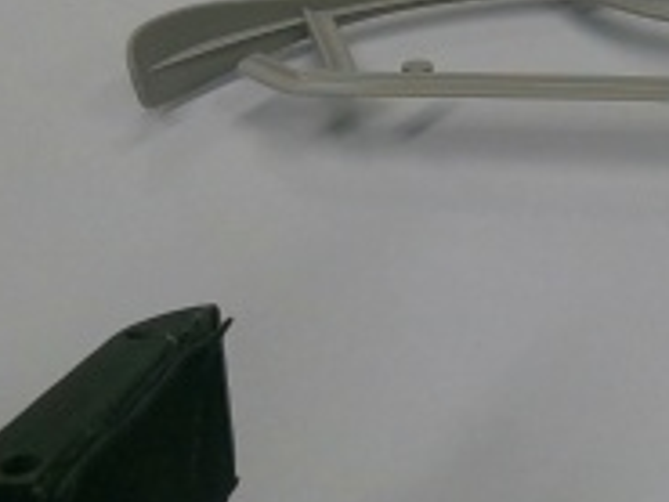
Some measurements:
> Is the spot at pixel (356, 435) less than 40cm from the camera? Write 1 for yes and 0 for no.
1
> Which is the closer of the two, the spot at pixel (468, 30) or the spot at pixel (450, 178)?
spot at pixel (450, 178)
> What is the distance between the spot at pixel (113, 496) and the spot at pixel (121, 467), measured point to point, in cm? Digits only.
0.3
> please estimate depth for the spot at pixel (48, 153)
Give it in cm. Digits only.
27.8
> So how far away from us is the spot at pixel (113, 496) in this picture, in cm? Digits only.
7.3
> Please determine how far apart the spot at pixel (450, 178) and the spot at pixel (515, 77) are. Give it in cm. Digits only.
4.4
> I want to know how far the spot at pixel (515, 77) is from the camera. Give it in cm. Digits only.
26.3
> Give me the range from the camera to the spot at pixel (121, 467). Give it in cm. Digits only.
7.4
